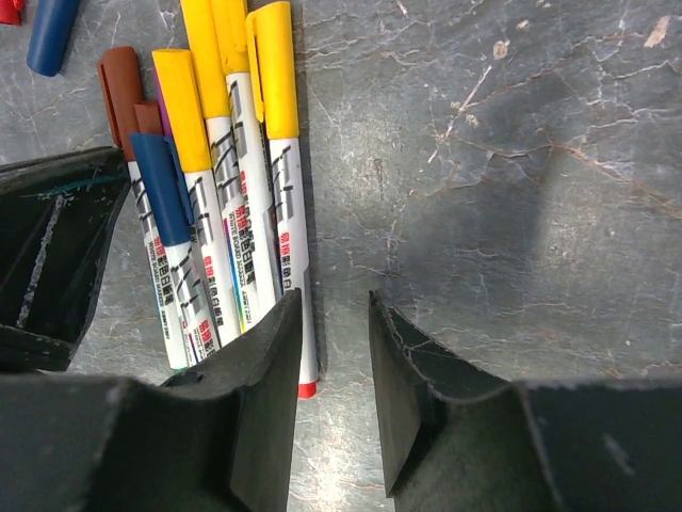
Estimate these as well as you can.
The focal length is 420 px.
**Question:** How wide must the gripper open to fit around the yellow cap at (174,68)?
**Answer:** Roughly 1.2 cm.

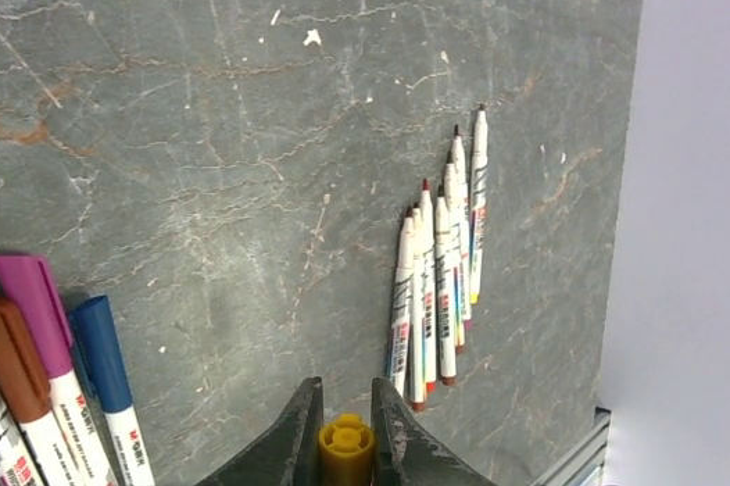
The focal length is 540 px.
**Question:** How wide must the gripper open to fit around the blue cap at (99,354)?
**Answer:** Roughly 1.5 cm.

